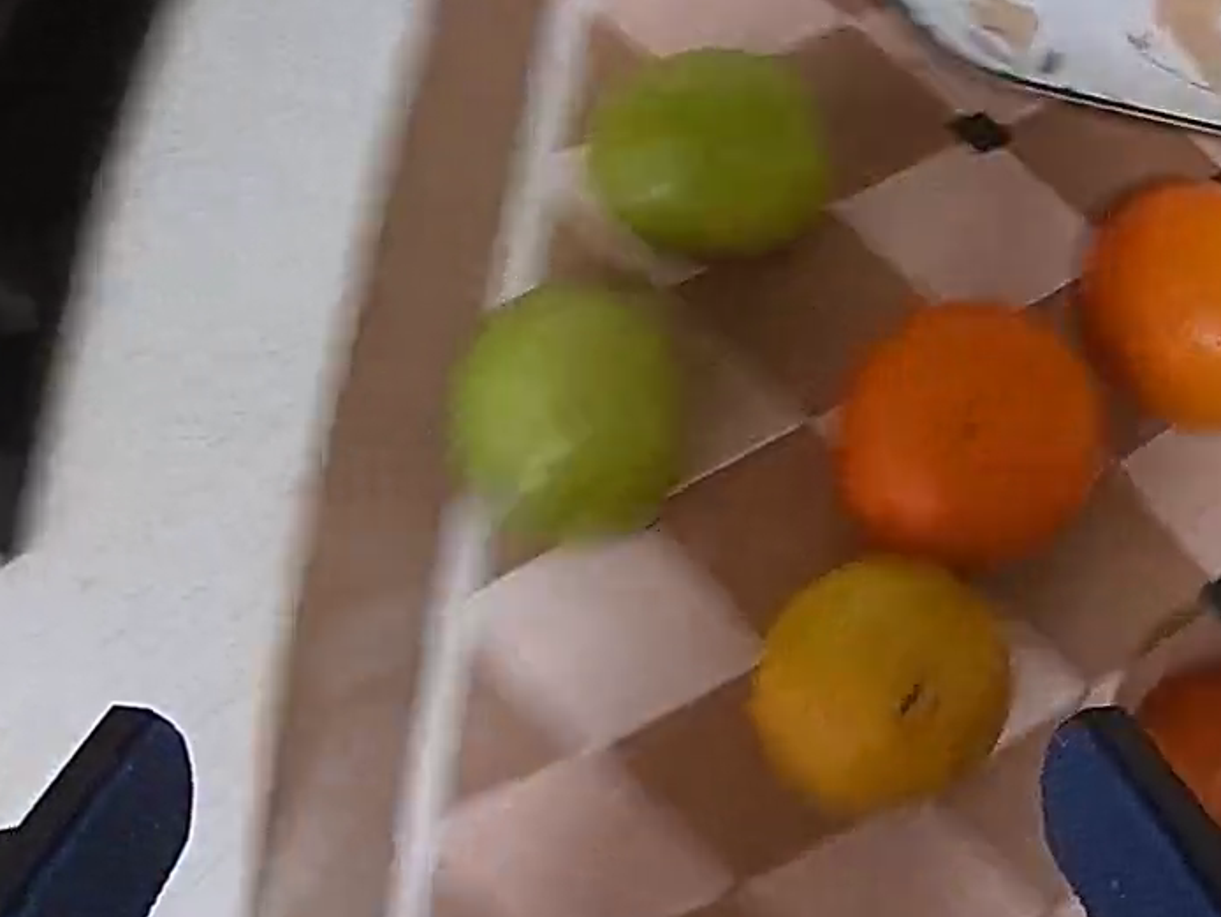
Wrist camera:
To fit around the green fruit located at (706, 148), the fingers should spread 59 millimeters.
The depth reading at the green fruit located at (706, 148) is 253 millimeters.
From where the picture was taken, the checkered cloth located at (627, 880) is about 262 millimeters away.
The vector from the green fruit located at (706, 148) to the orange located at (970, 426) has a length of 90 millimeters.
